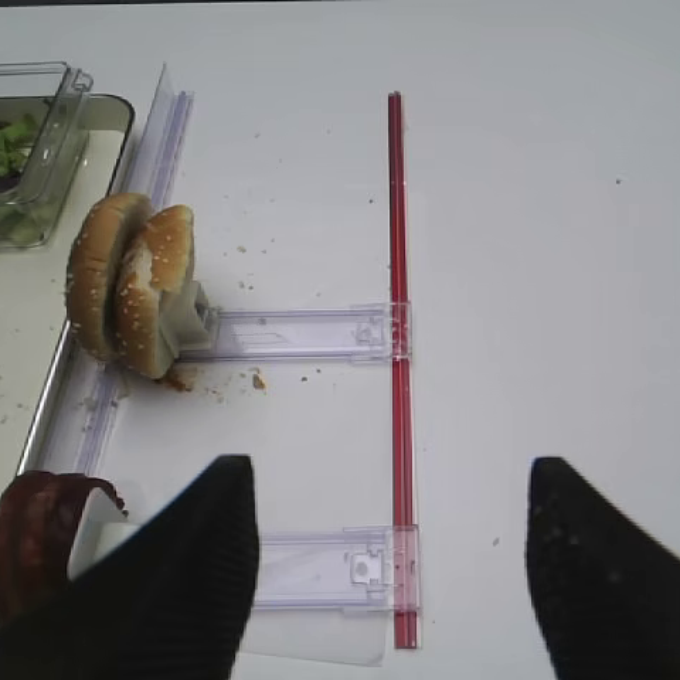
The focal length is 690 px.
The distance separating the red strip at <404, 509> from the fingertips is 23.3 cm.
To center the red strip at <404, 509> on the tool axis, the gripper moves 0.7 cm right and 14.1 cm down.
